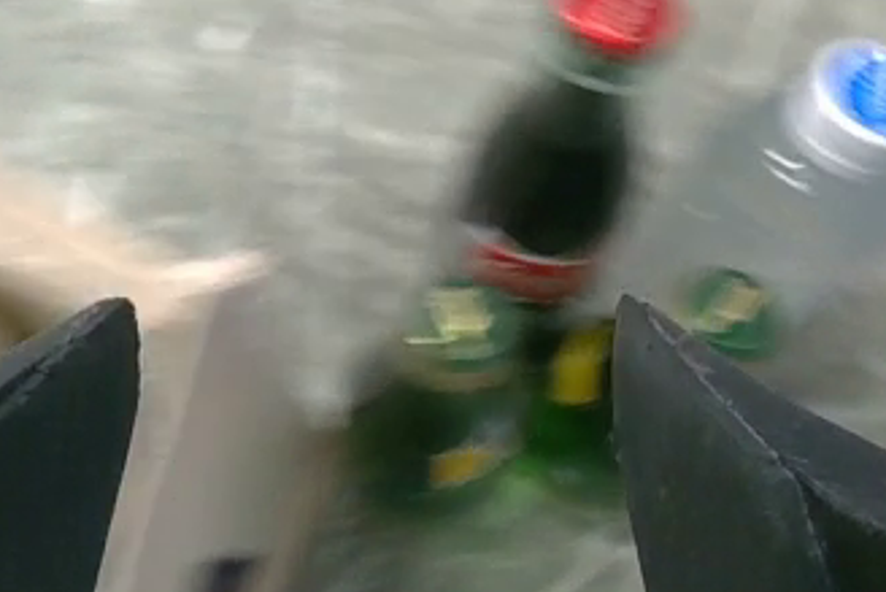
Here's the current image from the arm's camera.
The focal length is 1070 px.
1. Where does the cola bottle seen at <552, 187> sit, left or right, with respect to the gripper? Return JSON.
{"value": "right"}
2. What's the approach distance from the fingertips to the cola bottle seen at <552, 187>? (in cm) Return JSON.
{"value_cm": 11}
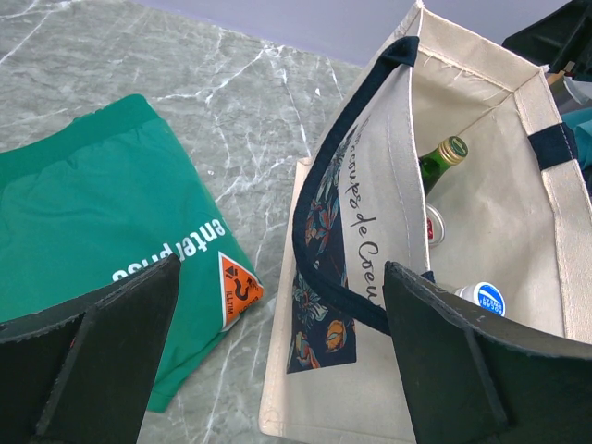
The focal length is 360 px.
3. Where does the green bottle seen at <443, 157> sit, left or right, with respect to the gripper? Return JSON.
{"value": "right"}
4. What's the approach distance from the fingertips to the green bottle seen at <443, 157>? (in cm) Return JSON.
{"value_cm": 21}
